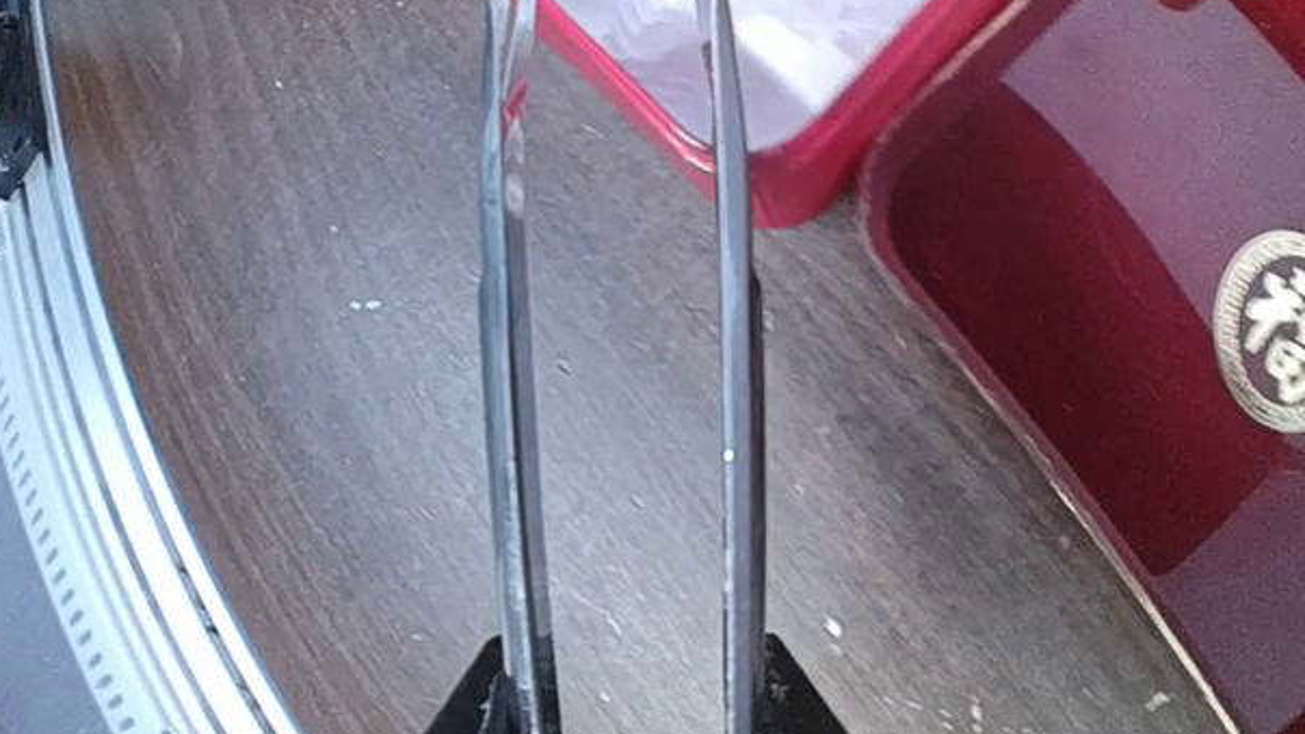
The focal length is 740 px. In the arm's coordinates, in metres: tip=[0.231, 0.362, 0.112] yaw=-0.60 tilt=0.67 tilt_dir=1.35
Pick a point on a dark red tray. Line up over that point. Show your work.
Dark red tray: at (1046, 258)
Going straight down, the gripper lands at: (740, 547)
Gap right in the picture ≈ 0.086 m
Gap up in the picture ≈ 0.071 m
Picture right, in the arm's axes = (cos(yaw), sin(yaw)) = (cos(-0.60), sin(-0.60)) = (0.825, -0.565)
Picture up, in the arm's axes = (-sin(yaw), cos(yaw)) = (0.565, 0.825)
Move = gap right * picture right + gap up * picture up = 0.086 * (0.825, -0.565) + 0.071 * (0.565, 0.825) = (0.111, 0.010) m
Target = tip + move = (0.231, 0.362) + (0.111, 0.010) = (0.342, 0.372) m
Distance to move = sqrt(0.111^2 + 0.010^2) = 0.111 m
Lined up before moving (within 0.02 m)? 0.111 >= 0.02, so no
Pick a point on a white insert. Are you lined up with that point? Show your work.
White insert: at (829, 9)
Going straight down, the gripper lands at: (740, 547)
Gap right in the picture ≈ 0.034 m
Gap up in the picture ≈ 0.136 m
Picture right, in the arm's axes = (cos(yaw), sin(yaw)) = (cos(-0.60), sin(-0.60)) = (0.825, -0.565)
Picture up, in the arm's axes = (-sin(yaw), cos(yaw)) = (0.565, 0.825)
Move = gap right * picture right + gap up * picture up = 0.034 * (0.825, -0.565) + 0.136 * (0.565, 0.825) = (0.105, 0.093) m
Target = tip + move = (0.231, 0.362) + (0.105, 0.093) = (0.336, 0.455) m
Distance to move = sqrt(0.105^2 + 0.093^2) = 0.140 m
Lined up (within 0.02 m)? 0.140 >= 0.02, so no
